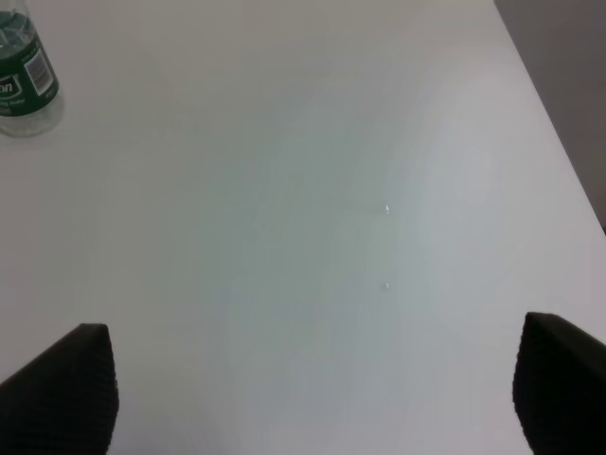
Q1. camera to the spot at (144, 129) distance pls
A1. 0.470 metres

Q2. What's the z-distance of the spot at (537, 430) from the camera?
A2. 0.114 metres

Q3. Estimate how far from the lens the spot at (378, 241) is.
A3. 0.417 metres

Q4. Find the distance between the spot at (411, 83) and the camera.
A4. 0.513 metres

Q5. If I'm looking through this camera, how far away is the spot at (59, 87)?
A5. 0.464 metres

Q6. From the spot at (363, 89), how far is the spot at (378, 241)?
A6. 0.160 metres

